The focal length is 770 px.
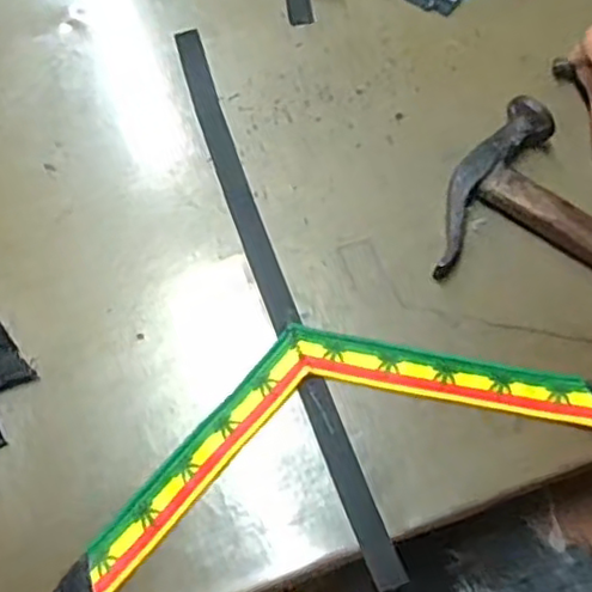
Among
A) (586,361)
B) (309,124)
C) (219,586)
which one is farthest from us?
(309,124)

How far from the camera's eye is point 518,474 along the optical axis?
431mm

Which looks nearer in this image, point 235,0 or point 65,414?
point 65,414

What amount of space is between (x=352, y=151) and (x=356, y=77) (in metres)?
0.056

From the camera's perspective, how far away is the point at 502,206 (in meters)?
0.464

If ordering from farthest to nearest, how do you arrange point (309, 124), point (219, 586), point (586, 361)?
point (309, 124), point (586, 361), point (219, 586)

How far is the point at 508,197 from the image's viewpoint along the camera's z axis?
459mm

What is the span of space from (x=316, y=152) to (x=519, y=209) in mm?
131

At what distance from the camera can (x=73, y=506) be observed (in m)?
0.430

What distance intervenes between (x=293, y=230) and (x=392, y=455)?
0.148m

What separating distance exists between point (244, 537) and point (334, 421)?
80 mm

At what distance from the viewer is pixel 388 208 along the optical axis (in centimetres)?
48.1

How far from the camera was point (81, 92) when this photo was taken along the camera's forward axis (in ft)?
1.666

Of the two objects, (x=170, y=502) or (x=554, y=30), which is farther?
(x=554, y=30)

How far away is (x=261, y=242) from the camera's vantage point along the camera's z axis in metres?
0.474

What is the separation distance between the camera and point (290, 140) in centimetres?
49.6

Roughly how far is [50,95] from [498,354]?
0.333 metres

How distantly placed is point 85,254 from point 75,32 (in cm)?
16.7

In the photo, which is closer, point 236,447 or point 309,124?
point 236,447

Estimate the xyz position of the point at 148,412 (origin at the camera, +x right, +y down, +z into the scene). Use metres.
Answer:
(-0.085, 0.067, 0.443)

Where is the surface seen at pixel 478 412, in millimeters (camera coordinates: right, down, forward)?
(102, 65, 436)

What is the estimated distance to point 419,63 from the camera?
0.512m

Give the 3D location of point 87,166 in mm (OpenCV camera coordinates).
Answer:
(-134, -83, 489)
